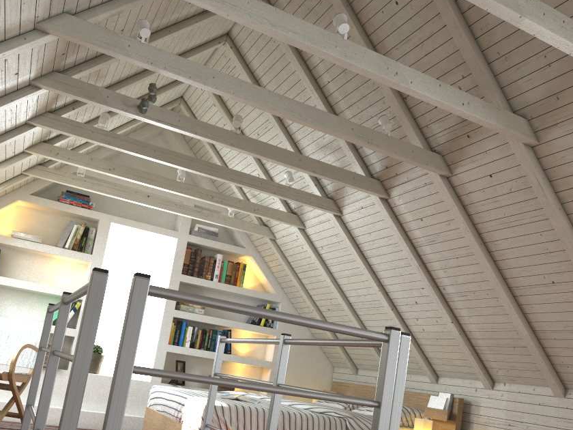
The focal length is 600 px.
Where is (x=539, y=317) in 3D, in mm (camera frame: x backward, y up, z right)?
(-3316, -580, 1442)

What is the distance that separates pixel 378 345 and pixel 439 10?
1738 mm

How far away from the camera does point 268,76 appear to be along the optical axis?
4.18m

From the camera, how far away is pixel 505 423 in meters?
3.79

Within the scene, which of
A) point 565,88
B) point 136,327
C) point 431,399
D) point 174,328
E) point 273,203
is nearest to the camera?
point 136,327

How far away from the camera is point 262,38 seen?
4.00 metres

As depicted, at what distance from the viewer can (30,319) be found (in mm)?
5147

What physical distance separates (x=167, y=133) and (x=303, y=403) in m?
2.91

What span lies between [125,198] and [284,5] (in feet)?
6.91

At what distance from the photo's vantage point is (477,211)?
10.8 ft

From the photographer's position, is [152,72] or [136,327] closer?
[136,327]

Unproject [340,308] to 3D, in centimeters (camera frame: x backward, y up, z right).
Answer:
(-519, -81, 47)

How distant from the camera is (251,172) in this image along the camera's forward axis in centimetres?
512

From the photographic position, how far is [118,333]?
557 centimetres

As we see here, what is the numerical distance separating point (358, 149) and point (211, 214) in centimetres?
182

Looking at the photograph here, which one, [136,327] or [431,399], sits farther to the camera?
[431,399]

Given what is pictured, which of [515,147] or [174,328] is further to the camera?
[174,328]

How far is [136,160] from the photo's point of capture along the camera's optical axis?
5.79 metres

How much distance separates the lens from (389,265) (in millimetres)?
4233

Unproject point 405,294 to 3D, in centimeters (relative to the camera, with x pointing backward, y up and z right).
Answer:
(-427, -57, 86)

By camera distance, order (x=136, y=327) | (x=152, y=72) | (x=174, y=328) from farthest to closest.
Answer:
(x=174, y=328)
(x=152, y=72)
(x=136, y=327)

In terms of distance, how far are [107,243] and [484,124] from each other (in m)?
3.86

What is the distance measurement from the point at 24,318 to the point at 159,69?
3.31 metres
